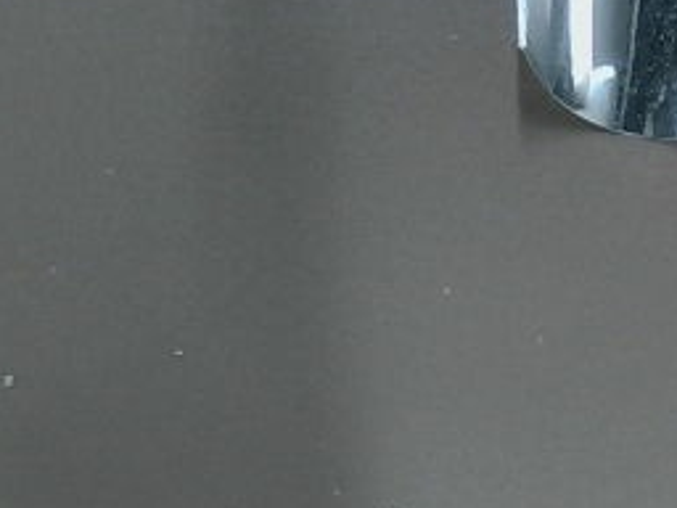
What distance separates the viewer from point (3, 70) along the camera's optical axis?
323 millimetres

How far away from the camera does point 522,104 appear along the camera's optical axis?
0.31 m

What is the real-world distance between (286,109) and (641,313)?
103 mm

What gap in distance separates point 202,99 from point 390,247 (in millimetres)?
60

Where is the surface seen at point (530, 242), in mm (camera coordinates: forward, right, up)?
(306, 48, 3)

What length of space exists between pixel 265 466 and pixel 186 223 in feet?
0.21

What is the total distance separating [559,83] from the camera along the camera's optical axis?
293mm

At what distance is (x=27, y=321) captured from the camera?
32.2cm

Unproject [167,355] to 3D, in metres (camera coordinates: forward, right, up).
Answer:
(0.317, -0.042, -0.026)

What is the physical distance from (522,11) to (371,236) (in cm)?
6.7

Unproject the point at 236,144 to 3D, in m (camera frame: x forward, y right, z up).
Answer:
(0.316, -0.025, 0.027)

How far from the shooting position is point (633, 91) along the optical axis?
0.952 feet

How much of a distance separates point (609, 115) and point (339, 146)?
68 mm

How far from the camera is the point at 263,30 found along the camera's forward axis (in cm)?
31.5

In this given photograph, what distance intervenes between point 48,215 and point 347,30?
0.09 metres

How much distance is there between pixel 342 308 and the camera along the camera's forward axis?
0.31 m

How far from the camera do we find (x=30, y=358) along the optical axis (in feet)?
1.05

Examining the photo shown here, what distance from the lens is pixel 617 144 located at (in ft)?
0.99
